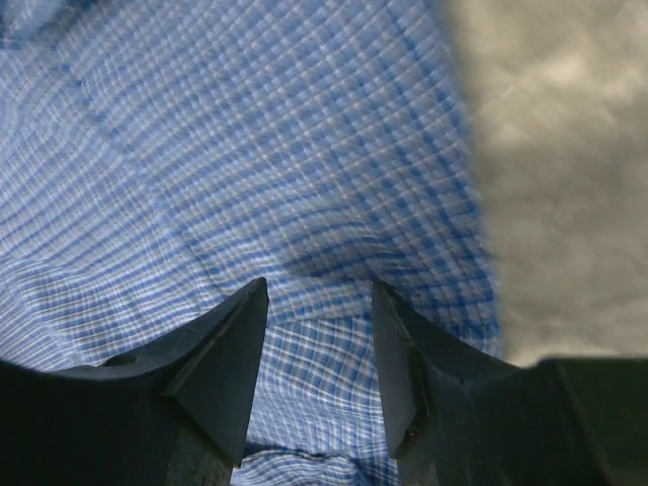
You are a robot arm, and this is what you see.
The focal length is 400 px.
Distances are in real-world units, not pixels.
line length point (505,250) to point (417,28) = 2.8 inches.
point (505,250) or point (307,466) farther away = Point (307,466).
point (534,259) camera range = 4.9 inches.
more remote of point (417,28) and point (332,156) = Point (332,156).
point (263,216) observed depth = 6.1 inches.
